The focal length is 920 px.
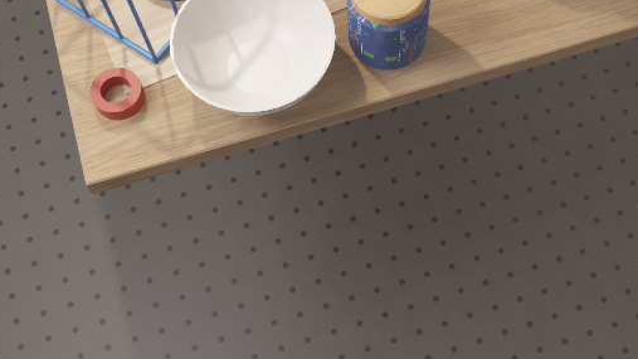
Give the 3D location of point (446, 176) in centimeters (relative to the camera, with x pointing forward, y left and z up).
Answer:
(168.8, -23.4, 0.5)

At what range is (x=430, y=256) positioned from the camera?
163.2cm

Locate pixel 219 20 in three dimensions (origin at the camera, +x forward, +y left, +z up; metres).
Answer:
(1.013, 0.108, 0.173)

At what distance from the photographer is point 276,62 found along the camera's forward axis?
39.75 inches

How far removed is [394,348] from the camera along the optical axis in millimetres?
1574

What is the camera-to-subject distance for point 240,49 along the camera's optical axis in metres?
1.02

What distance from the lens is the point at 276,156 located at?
172.3cm

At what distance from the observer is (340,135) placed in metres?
1.73

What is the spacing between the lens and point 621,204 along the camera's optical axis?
1.65 metres

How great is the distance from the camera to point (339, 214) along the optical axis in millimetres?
1673

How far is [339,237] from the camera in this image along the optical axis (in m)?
1.66
